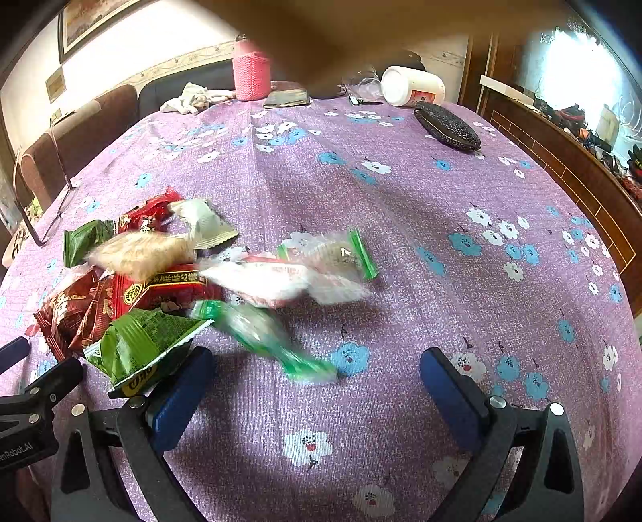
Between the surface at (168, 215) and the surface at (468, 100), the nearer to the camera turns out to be the surface at (168, 215).
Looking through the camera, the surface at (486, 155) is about 10.2 inches away.
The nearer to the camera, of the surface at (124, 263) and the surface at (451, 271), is the surface at (124, 263).
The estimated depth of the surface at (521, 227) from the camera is 6.8 inches.
